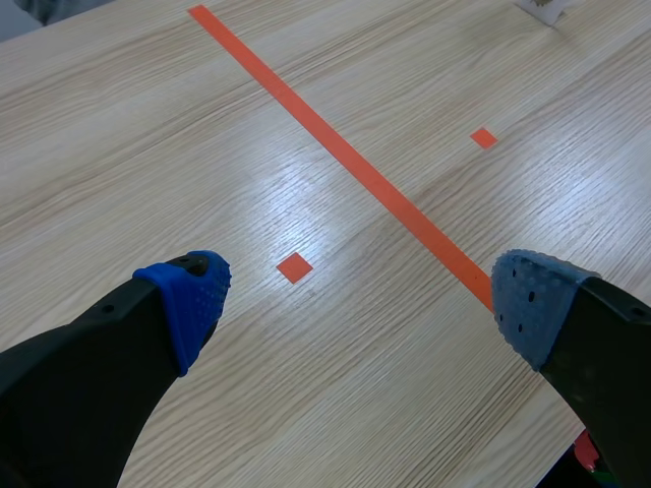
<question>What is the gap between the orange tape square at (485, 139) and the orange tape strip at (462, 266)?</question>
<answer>roughly 9.3 cm</answer>
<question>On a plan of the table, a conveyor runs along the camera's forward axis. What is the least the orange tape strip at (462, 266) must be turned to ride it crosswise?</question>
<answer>roughly 51 deg</answer>
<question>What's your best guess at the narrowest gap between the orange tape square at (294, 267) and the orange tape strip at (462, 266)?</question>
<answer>roughly 8.1 cm</answer>
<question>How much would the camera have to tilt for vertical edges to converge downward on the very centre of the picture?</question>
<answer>roughly 27 deg</answer>
